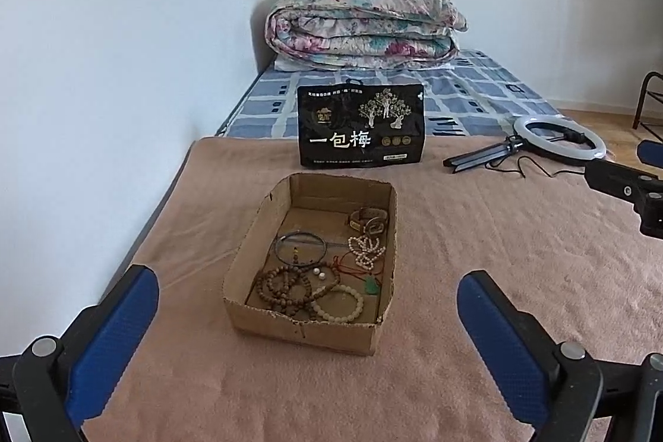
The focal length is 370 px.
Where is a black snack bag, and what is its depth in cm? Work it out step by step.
Pixel: (350, 125)
Edge pixels: (298, 126), (424, 123)
Size in the image = √((424 - 298)² + (126 - 123)²) = 126 px
True size ≈ 23.3 cm
Distance = focal length · true size / size in the image = 370 · 23.3 / 126 = 68.4 cm
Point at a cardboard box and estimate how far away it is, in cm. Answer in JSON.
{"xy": [318, 203], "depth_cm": 56.1}
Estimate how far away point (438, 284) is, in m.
0.418
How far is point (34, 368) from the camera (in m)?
0.059
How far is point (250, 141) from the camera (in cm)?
77.0
